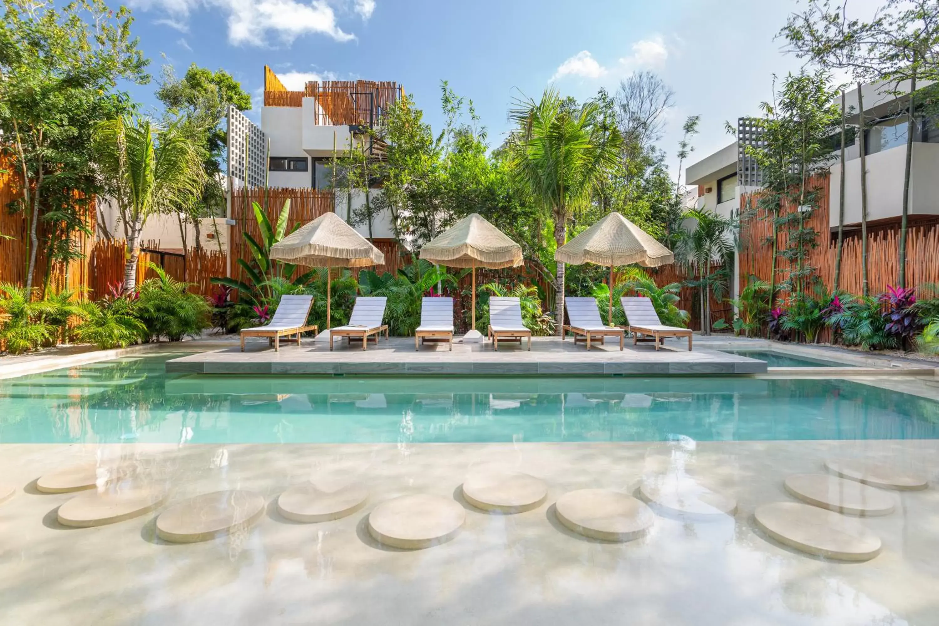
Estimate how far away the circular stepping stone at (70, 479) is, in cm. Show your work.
Opposite edges: (35, 484), (97, 476)
Real span: about 39.2 cm
Span in the image = sqrt((97 - 35)^2 + (484 - 476)^2) = 63 px
Focal length: about 480 px
Depth = focal length * real span / span in the image = 480 * 39.2 / 63 = 298.7 cm
